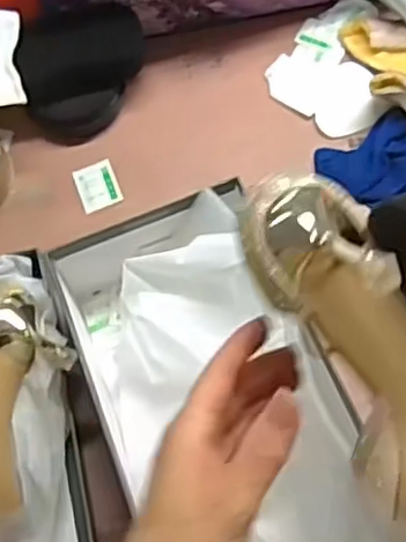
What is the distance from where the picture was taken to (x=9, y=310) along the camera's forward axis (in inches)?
21.88

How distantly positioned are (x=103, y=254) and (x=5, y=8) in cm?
23.1

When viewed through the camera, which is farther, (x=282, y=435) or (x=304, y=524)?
(x=304, y=524)

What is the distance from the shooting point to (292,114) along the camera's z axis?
2.222 ft

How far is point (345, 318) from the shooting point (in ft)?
1.184

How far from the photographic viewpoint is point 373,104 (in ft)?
2.188

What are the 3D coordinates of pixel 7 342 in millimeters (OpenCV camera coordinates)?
(-139, 50, 544)

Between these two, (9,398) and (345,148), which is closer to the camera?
(9,398)

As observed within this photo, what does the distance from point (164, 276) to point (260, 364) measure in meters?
0.166

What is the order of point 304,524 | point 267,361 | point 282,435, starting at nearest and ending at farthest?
point 282,435 < point 267,361 < point 304,524

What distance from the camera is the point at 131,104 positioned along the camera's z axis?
2.275 ft

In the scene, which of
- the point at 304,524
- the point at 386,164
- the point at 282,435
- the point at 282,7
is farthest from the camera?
the point at 282,7

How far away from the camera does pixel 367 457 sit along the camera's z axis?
14.24 inches

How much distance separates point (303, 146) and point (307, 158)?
1.3cm

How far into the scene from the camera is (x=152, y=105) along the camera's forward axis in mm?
690

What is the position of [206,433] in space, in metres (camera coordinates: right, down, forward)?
(0.002, 0.077, 0.362)

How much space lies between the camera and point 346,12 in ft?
2.327

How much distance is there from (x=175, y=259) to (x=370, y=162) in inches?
8.01

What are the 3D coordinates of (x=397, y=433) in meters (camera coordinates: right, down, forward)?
(0.091, 0.076, 0.350)

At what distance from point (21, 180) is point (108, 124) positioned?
0.311 feet

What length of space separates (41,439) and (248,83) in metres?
0.369

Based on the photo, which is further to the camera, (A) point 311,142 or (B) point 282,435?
(A) point 311,142

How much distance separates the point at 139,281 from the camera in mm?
572
